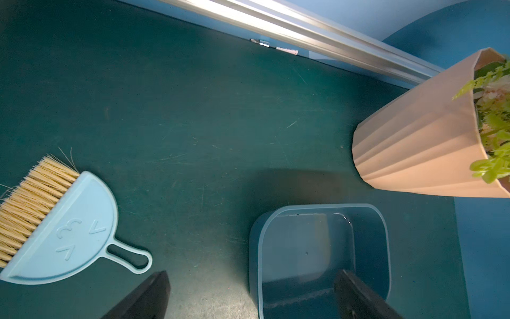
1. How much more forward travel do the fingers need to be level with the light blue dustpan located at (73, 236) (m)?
I'd say 0.086 m.
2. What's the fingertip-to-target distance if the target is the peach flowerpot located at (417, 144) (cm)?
That's about 30.5 cm.
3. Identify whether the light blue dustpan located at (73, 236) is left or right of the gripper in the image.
Pretty sure it's left.
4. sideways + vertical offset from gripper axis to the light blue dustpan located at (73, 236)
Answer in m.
Shift 0.202 m left and 0.065 m down.
